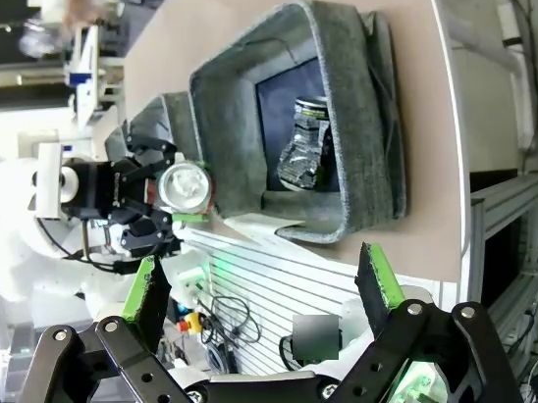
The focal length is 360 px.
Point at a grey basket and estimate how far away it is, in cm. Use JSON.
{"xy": [349, 42], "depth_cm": 29.7}
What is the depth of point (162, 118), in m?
0.835
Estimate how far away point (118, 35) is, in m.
4.728
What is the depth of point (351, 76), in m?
0.295
